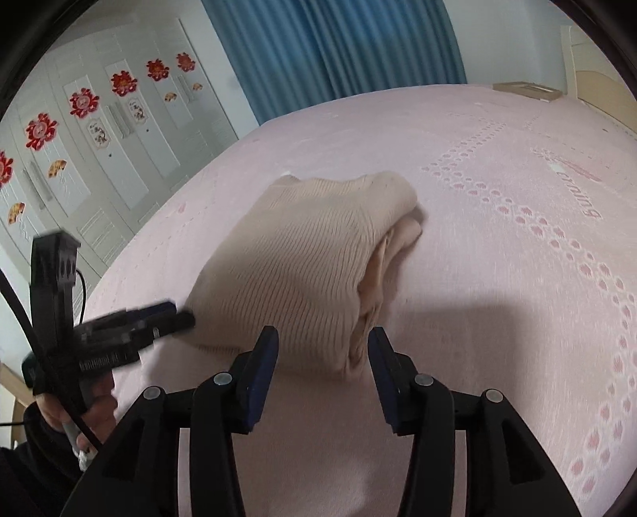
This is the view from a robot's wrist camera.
Between pixel 464,120 and pixel 499,226, which is at greater depth?
Answer: Pixel 464,120
Pixel 199,139 closer than pixel 289,291?
Answer: No
So how far away from us is pixel 194,333 in this picture?
Answer: 191 millimeters
Let me know how far beyond pixel 448,442 pixel 253,403 sits along the viewing direction.
Answer: 26 millimeters
